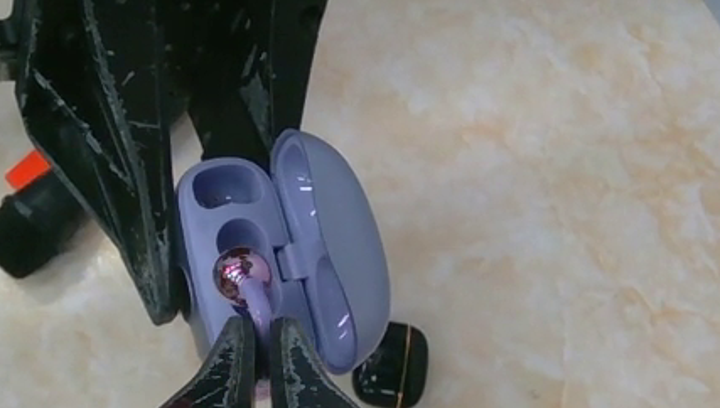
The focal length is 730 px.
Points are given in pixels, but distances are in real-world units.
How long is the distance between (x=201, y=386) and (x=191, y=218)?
8.4 centimetres

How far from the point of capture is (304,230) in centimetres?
17.9

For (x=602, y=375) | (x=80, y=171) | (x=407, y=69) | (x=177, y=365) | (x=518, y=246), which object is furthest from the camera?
(x=407, y=69)

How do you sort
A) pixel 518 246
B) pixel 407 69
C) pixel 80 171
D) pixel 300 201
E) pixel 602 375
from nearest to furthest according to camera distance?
1. pixel 300 201
2. pixel 80 171
3. pixel 602 375
4. pixel 518 246
5. pixel 407 69

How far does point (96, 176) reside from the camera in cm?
20.0

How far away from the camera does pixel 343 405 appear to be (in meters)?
0.097

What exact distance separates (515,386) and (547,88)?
0.227 m

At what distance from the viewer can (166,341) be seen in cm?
44.9

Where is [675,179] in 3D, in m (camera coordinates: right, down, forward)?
(0.221, -0.017, 0.540)

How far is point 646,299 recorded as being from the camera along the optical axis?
498 mm

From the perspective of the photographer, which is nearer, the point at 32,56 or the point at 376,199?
the point at 32,56

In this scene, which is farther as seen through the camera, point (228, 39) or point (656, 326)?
point (656, 326)

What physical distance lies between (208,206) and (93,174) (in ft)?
0.126

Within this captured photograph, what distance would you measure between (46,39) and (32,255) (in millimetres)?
274

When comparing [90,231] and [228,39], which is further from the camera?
[90,231]

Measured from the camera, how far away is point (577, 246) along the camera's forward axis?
0.509 metres

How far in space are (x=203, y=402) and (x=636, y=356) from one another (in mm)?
439

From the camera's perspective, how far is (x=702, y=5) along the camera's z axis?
61.2 cm

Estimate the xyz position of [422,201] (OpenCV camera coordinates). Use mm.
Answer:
(41, -1, 510)

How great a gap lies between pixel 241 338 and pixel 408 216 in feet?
1.255

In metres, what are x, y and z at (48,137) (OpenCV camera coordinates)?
(-0.092, -0.020, 0.207)

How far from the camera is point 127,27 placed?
0.561ft

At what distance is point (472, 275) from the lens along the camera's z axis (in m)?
0.492
